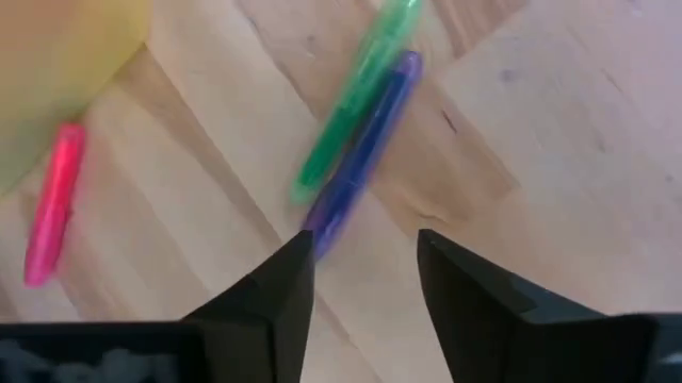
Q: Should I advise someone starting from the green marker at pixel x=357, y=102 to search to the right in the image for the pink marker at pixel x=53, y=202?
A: no
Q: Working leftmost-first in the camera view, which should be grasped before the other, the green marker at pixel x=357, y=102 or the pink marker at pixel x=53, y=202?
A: the pink marker
